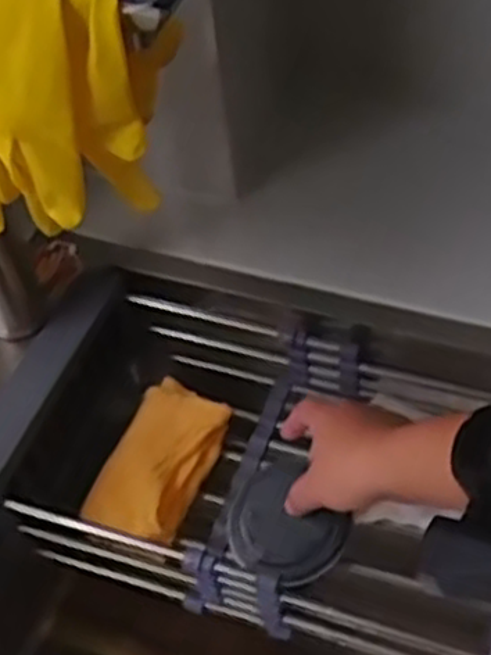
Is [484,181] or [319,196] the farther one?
[319,196]

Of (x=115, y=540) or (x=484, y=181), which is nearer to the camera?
(x=115, y=540)

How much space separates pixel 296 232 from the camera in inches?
41.06

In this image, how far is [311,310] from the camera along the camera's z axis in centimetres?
64.9

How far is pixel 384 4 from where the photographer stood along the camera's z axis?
3.385 ft

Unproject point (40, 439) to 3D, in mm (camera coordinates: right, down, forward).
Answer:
(-137, 74, 631)

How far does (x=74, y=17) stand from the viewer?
40.2 cm

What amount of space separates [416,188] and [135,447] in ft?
1.511

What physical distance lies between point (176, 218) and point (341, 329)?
13.46 inches

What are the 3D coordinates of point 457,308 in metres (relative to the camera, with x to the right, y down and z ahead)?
(0.242, -0.022, 1.017)

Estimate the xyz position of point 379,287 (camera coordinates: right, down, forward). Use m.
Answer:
(0.157, -0.047, 1.045)

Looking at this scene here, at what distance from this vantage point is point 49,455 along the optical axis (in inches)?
25.61

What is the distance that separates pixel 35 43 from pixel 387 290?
692 mm

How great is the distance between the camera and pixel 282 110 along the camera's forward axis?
0.957 m

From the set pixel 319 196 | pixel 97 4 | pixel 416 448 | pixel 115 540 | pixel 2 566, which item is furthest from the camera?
pixel 319 196

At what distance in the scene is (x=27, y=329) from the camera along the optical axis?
0.657 m

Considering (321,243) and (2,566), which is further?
(321,243)

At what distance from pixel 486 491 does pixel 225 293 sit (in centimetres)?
28.7

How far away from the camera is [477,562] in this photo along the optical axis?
1.389 feet

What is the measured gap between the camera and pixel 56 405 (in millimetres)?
640

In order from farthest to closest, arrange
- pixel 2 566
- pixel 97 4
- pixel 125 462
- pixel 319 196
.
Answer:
pixel 319 196
pixel 2 566
pixel 125 462
pixel 97 4

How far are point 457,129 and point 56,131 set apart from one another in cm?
54.2

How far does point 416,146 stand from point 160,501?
489 mm
